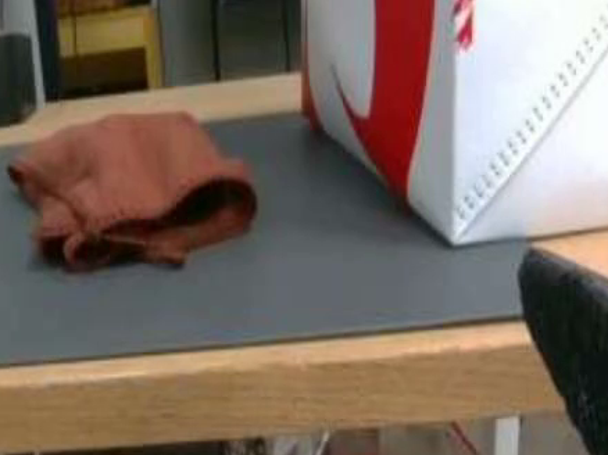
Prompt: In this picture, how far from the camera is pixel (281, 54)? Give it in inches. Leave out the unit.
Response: 107.9

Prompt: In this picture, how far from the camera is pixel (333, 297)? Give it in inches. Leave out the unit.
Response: 11.0

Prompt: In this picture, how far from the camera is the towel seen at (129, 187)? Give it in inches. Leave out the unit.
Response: 13.1

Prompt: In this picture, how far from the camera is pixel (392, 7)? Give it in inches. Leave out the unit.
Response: 13.8

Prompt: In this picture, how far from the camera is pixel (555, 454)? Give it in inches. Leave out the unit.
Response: 59.0

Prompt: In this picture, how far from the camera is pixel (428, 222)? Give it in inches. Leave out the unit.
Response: 13.4

